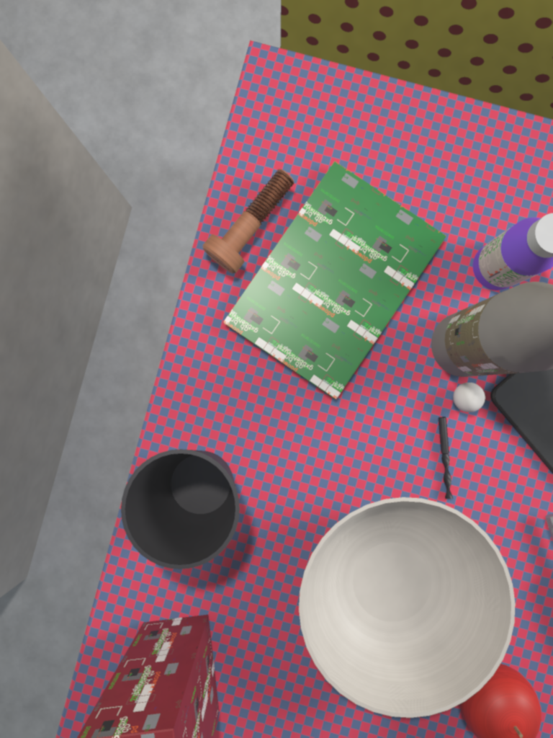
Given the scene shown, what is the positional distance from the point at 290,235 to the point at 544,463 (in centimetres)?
31.2

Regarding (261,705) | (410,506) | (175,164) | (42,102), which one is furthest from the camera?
(175,164)

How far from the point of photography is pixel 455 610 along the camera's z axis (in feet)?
1.528

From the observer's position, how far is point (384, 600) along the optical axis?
0.476 metres

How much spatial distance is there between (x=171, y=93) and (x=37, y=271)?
62.7 cm

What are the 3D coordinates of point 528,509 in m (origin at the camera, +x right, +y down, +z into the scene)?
(0.230, 0.128, 0.484)

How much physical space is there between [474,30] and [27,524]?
1167 mm

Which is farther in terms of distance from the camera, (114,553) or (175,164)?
(175,164)

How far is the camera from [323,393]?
1.602ft

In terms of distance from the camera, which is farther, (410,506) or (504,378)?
(504,378)

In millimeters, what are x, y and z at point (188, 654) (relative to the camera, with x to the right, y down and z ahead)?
(-68, 220, 407)

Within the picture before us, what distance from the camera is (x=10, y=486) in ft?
3.267

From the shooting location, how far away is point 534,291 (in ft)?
1.088

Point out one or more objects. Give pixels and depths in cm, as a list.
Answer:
- bottle (516, 254): 41.4 cm
- bowl (407, 607): 47.6 cm

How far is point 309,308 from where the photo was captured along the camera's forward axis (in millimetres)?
480

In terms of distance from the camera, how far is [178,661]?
399 mm

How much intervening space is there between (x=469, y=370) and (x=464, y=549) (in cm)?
15.7

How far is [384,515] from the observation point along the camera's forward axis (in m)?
0.463
